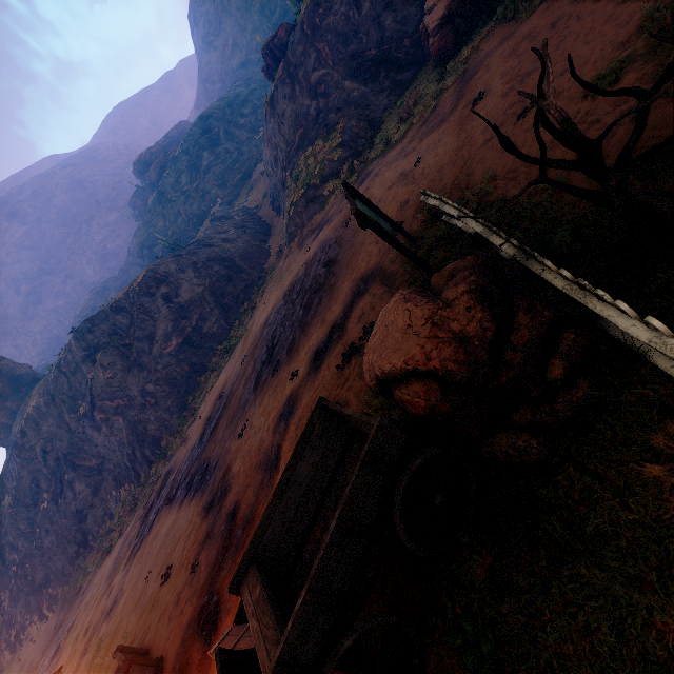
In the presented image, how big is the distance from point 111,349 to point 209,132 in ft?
142

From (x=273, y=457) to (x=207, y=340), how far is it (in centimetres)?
2301

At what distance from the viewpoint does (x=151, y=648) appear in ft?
31.9

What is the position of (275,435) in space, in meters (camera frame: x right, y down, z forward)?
(-1.77, 2.83, 9.68)

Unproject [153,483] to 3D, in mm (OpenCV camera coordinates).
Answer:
(-13752, 10994, 25219)

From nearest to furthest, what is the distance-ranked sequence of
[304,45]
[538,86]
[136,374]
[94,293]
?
[538,86], [304,45], [136,374], [94,293]

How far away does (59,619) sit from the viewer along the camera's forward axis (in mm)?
28781

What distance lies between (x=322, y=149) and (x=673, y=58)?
78.1ft

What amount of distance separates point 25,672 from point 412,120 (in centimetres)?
4857

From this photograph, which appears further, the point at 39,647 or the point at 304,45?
the point at 39,647

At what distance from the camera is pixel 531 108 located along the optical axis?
290 inches

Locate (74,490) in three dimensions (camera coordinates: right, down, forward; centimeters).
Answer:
(-2639, 1539, 3384)

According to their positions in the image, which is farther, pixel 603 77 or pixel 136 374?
pixel 136 374

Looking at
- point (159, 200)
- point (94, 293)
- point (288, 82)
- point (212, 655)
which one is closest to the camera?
point (212, 655)

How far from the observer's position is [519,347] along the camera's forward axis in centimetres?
339

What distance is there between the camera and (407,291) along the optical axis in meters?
4.38

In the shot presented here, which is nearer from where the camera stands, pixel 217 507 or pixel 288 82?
pixel 217 507

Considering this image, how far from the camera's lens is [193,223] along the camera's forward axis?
5784cm

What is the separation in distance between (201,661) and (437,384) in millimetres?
8342

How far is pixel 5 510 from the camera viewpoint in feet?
125

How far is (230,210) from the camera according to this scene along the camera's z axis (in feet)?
158

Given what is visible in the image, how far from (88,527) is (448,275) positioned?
4240 cm

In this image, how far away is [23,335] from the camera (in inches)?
3051
